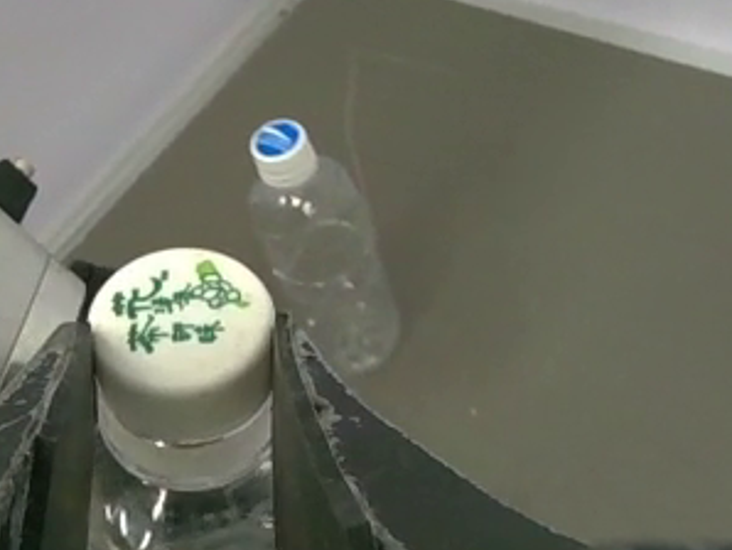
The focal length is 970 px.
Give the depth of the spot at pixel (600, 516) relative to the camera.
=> 582 millimetres
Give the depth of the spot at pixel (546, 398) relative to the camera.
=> 628 millimetres
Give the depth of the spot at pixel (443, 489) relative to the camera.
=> 89 millimetres
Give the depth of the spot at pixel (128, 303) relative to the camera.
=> 135 millimetres
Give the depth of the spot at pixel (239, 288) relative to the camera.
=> 140 millimetres
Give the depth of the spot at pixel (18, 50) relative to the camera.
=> 735 millimetres
